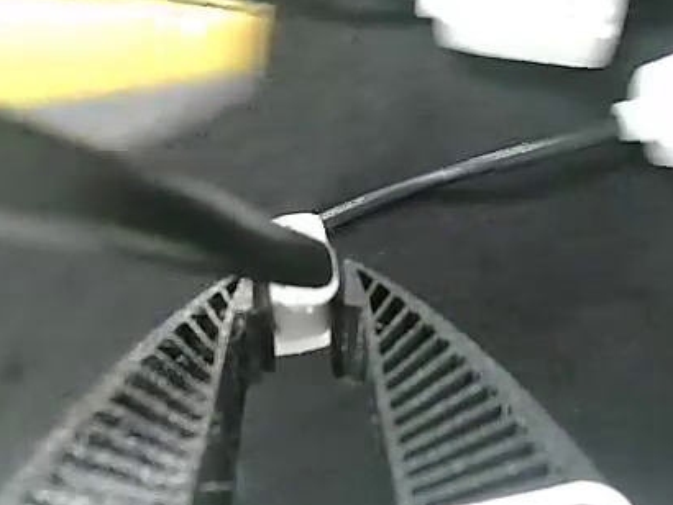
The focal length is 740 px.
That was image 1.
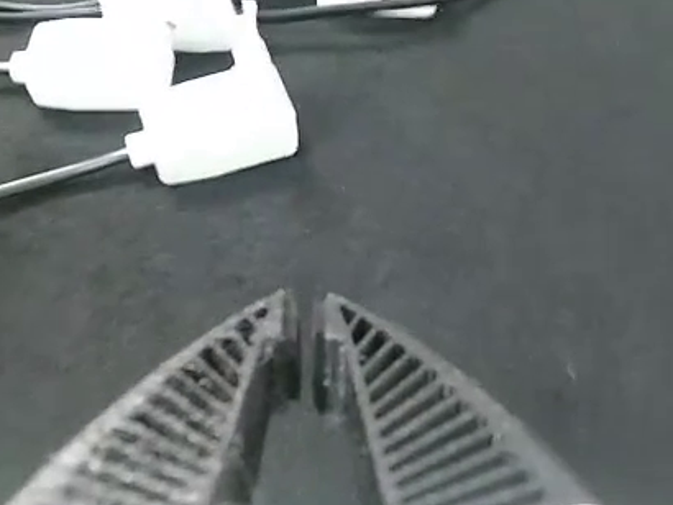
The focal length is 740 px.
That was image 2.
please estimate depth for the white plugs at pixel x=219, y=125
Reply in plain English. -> The camera is separated from the white plugs at pixel x=219, y=125 by 240 mm.
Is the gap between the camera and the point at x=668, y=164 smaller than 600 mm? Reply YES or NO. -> YES
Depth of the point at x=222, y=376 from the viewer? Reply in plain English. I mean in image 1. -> The camera is separated from the point at x=222, y=376 by 105 mm.
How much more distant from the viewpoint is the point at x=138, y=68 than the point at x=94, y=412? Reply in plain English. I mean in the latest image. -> The depth of the point at x=138, y=68 minus the depth of the point at x=94, y=412 comes out to 44 mm.
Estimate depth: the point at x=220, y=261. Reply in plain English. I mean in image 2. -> From the lens, the point at x=220, y=261 is about 232 mm away.
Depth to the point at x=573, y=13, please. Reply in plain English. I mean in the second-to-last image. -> The z-distance from the camera to the point at x=573, y=13 is 214 mm.
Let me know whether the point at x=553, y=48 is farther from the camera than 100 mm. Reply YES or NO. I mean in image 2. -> YES
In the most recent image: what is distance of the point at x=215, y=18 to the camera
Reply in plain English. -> Relative to the camera, the point at x=215, y=18 sits at a depth of 276 mm.
